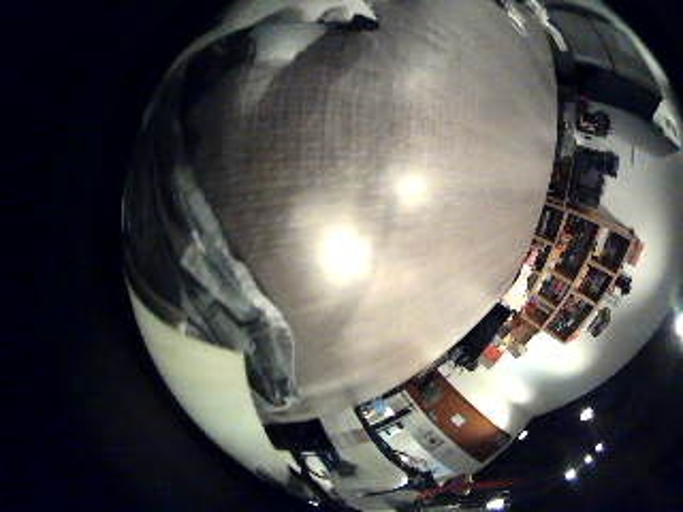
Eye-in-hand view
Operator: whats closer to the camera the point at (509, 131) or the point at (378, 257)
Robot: point at (378, 257)
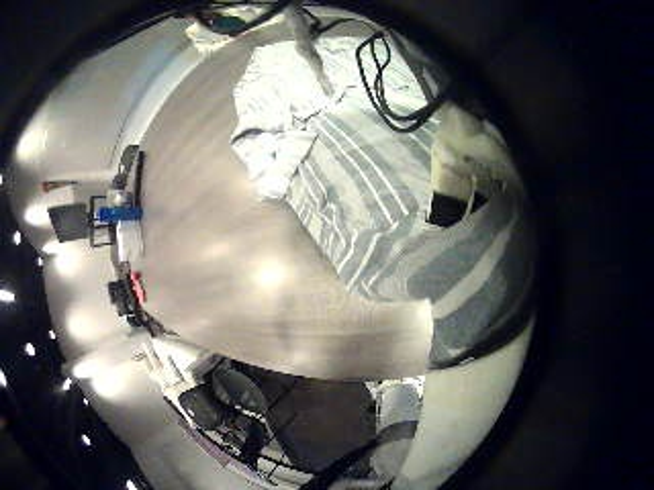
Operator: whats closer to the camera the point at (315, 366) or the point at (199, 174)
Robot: point at (315, 366)
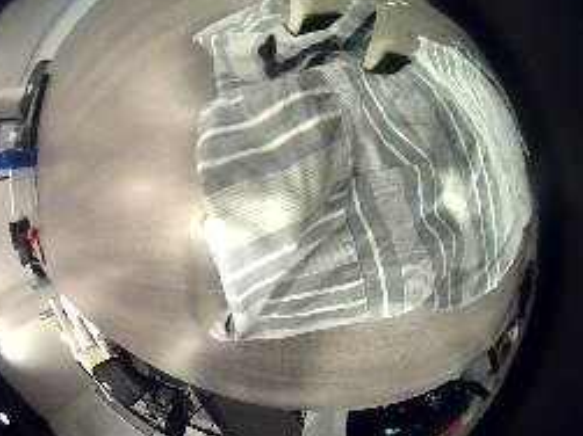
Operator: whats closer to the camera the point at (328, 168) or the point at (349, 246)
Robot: point at (328, 168)
